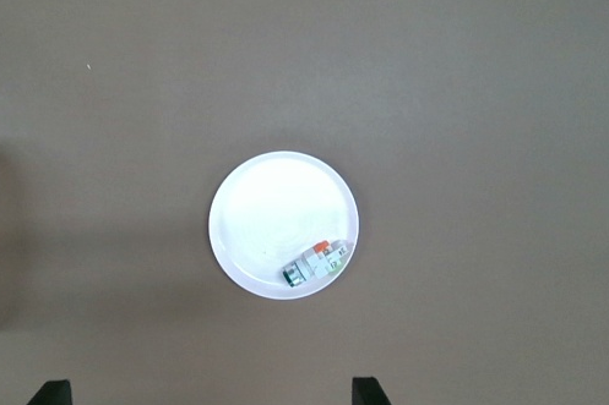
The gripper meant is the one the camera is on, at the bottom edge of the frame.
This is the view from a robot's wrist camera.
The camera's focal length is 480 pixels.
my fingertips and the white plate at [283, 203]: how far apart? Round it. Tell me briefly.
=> Around 17 inches to the white plate.
